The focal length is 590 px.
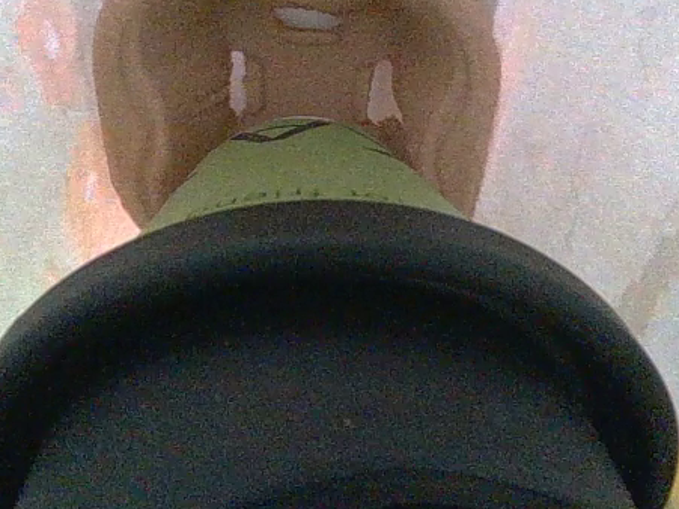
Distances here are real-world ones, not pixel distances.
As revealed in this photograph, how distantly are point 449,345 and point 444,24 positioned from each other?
0.374ft

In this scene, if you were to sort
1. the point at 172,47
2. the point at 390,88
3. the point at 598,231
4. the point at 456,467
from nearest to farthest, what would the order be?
1. the point at 456,467
2. the point at 172,47
3. the point at 390,88
4. the point at 598,231

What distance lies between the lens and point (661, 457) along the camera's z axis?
0.236 feet

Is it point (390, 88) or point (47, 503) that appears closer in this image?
point (47, 503)

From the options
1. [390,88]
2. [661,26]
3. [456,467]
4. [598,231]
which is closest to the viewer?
[456,467]

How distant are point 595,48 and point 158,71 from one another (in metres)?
0.152

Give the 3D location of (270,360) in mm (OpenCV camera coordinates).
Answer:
(-6, 9, 52)

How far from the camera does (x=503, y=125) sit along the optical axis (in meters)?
0.220

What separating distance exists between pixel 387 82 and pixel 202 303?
125 millimetres

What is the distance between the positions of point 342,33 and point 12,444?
0.127 m

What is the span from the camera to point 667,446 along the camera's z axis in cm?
7.1

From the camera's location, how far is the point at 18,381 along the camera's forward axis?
0.059 meters

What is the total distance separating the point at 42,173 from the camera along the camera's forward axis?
207 mm

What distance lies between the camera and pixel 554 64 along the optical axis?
0.688 feet

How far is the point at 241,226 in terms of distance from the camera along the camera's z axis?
0.058 metres

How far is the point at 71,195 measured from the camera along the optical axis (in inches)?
8.39

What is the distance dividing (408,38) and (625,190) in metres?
0.138

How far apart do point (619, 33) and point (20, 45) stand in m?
0.203

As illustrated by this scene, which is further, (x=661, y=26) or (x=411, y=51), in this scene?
(x=661, y=26)

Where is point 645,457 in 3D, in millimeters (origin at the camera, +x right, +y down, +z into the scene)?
(37, 24, 73)

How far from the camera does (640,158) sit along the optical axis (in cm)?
23.7

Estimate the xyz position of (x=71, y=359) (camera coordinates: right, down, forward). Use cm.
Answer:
(-2.8, 1.1, 5.9)
